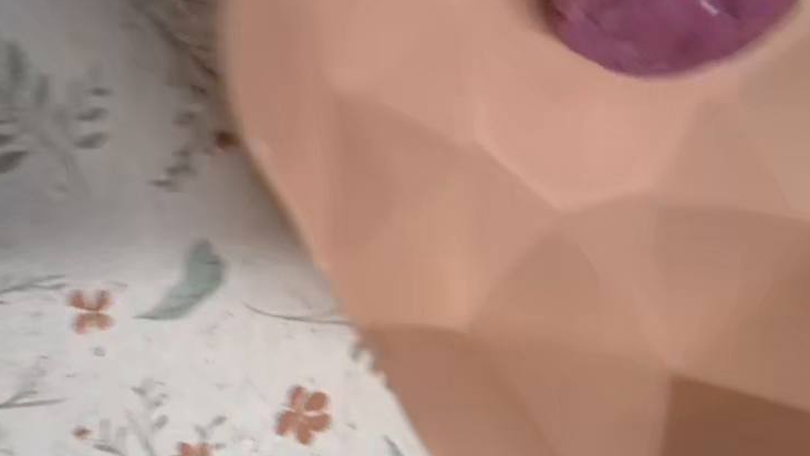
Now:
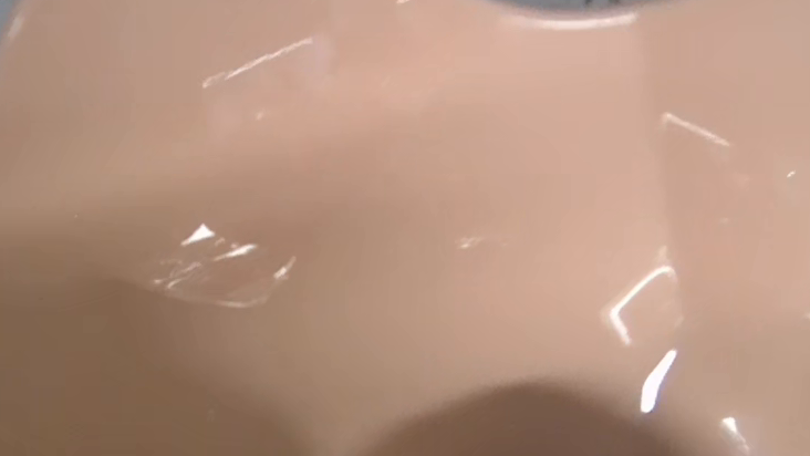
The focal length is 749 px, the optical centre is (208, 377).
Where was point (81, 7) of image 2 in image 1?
out of view
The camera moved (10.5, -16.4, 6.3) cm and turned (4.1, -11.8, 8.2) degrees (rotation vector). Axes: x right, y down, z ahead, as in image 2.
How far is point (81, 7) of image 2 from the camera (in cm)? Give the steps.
Match in image 1: out of view, so can't triangulate
Estimated depth ≈ 7.7 cm
